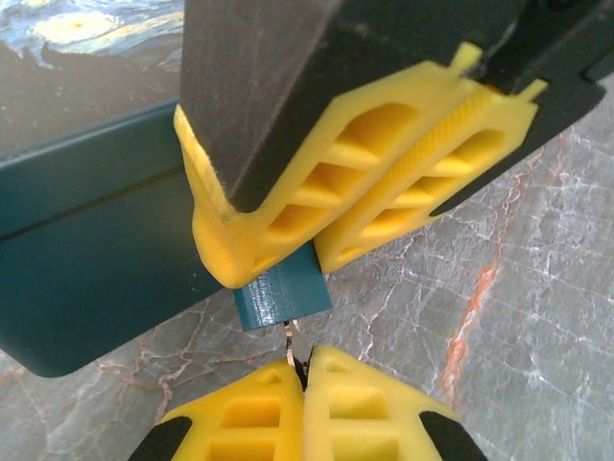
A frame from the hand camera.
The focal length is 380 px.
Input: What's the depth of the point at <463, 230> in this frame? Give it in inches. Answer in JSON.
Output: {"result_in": 6.3}
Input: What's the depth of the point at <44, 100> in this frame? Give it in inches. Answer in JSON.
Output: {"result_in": 3.2}
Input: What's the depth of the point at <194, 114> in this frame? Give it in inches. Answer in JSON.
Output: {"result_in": 2.6}
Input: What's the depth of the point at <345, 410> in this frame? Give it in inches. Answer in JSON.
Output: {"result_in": 2.8}
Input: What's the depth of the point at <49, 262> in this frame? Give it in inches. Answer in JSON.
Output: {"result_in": 3.3}
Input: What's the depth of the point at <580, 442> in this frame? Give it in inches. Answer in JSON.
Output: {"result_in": 4.4}
